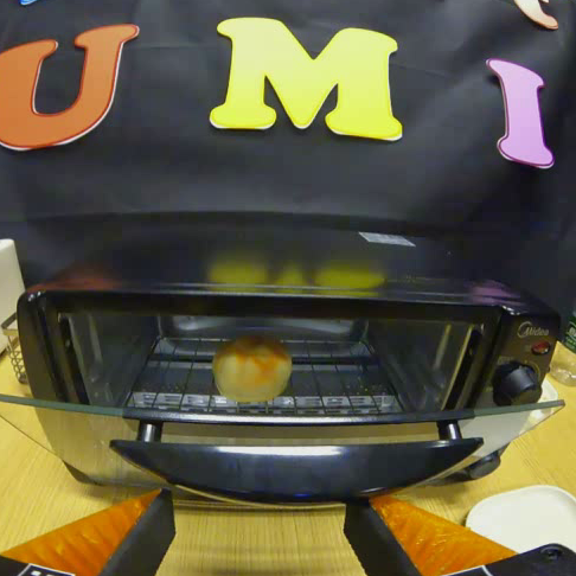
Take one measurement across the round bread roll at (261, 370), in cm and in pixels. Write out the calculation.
Physical size ≈ 6.0 cm
Edges: (212, 370), (290, 370)
Apparent size = 290 - 212 = 78 px
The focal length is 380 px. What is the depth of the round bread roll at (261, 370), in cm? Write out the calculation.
Distance = focal length * physical size / apparent size = 380 * 6.0 / 78 = 29.2 cm
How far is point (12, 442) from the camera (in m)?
0.281
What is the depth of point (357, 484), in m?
0.115
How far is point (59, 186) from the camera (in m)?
0.505
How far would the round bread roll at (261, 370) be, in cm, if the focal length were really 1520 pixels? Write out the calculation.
Distance = focal length * physical size / apparent size = 1520 * 6.0 / 78 = 116.9 cm
